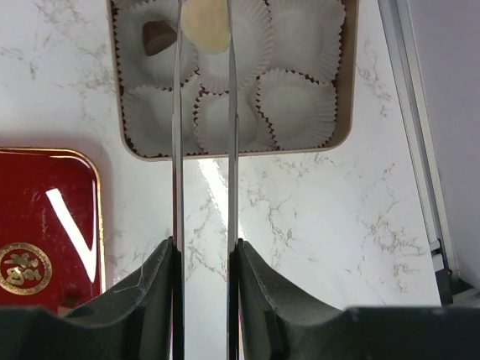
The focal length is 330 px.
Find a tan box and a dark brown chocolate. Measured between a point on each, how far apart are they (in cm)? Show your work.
Tan box: at (344, 83), depth ≈ 27.0 cm
Dark brown chocolate: at (158, 33), depth ≈ 26.0 cm
Gap in the image plane ≈ 15.7 cm
Depth gap = 27.0 − 26.0 = 1.0 cm
Straight-line distance = √(gap in the image plane² + depth gap²) = √(15.7² + 1.0²) = 15.7 cm
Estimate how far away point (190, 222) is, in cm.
32.8
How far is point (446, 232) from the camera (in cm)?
41.7
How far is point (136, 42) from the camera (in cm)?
27.6
